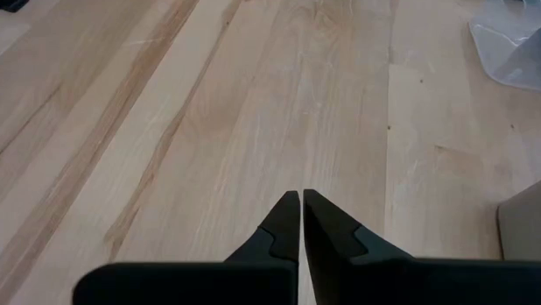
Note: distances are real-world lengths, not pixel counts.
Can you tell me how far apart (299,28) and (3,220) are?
12.78 inches

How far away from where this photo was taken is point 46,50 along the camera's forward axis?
0.28 m

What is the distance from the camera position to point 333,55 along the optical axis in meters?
0.32

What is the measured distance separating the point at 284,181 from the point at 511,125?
254 millimetres

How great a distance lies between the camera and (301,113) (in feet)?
0.89

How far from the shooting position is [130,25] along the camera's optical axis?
1.004ft

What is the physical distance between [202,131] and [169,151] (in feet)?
0.11

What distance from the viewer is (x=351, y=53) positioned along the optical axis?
323 millimetres

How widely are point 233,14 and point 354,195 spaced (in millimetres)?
249

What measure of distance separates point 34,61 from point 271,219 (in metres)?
0.31

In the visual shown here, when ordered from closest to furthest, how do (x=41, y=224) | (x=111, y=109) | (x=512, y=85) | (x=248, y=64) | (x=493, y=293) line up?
(x=493, y=293) < (x=41, y=224) < (x=111, y=109) < (x=248, y=64) < (x=512, y=85)

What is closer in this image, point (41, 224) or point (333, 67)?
point (41, 224)

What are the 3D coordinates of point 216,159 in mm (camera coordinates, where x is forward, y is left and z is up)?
(238, 45, -6)

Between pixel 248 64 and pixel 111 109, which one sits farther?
pixel 248 64

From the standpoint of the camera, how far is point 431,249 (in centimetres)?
21.9

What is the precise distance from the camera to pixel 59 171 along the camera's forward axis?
8.57 inches

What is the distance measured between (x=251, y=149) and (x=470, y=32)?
1.120 ft

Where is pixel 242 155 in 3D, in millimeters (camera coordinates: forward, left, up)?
(242, 24, -3)

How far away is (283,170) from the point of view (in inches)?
9.42

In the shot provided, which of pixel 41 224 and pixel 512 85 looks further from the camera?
pixel 512 85

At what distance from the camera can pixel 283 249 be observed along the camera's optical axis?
0.206 ft

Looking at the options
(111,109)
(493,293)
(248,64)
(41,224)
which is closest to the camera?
(493,293)

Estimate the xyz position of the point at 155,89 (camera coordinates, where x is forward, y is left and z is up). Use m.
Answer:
(0.267, 0.108, 0.059)
